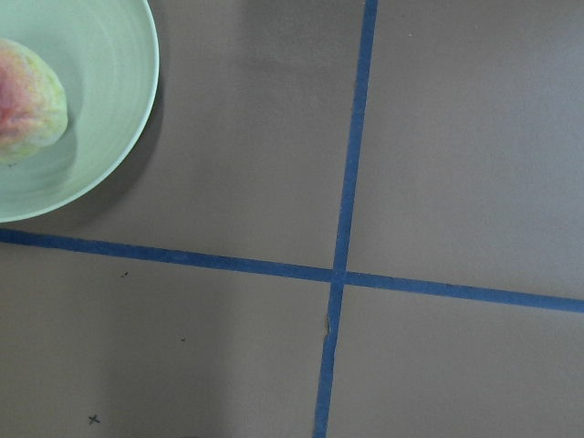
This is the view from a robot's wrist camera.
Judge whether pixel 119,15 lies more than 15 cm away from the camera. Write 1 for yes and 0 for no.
1
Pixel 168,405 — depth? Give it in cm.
31.2 cm
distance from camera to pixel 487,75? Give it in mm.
341 mm
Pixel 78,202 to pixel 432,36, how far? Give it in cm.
30.6 cm
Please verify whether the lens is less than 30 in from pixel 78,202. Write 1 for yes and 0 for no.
1
